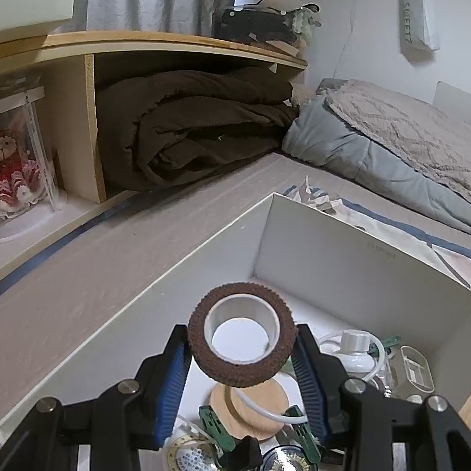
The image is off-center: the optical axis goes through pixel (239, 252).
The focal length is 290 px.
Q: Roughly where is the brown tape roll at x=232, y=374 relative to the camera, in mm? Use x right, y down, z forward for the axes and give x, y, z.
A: [-2, 41, 96]
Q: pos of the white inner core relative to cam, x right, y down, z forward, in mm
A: [4, 69, 295]
